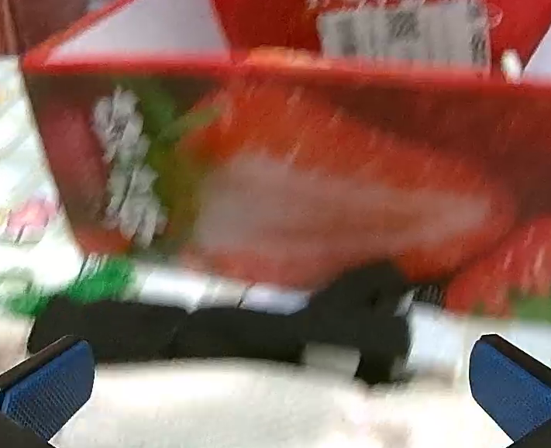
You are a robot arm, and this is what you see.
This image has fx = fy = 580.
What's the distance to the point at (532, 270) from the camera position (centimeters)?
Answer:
24.7
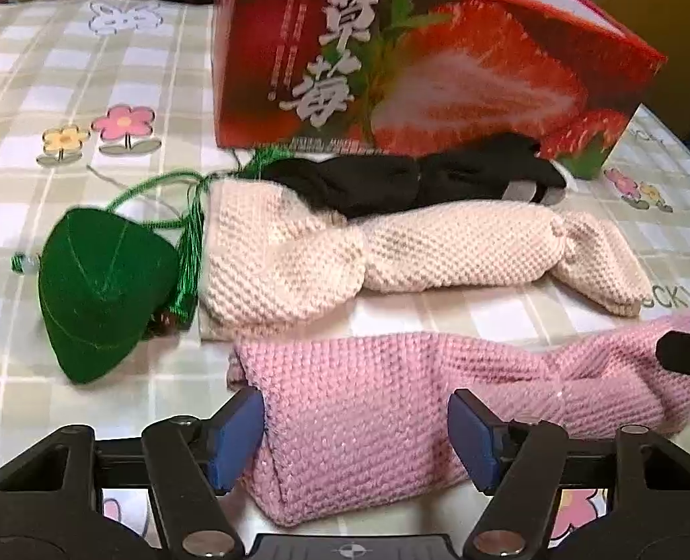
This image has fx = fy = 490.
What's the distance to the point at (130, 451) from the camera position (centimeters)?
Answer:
9.3
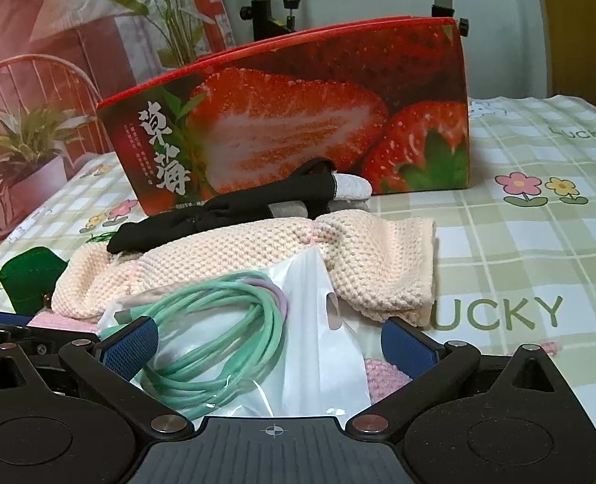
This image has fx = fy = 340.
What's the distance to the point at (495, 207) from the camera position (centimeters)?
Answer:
21.8
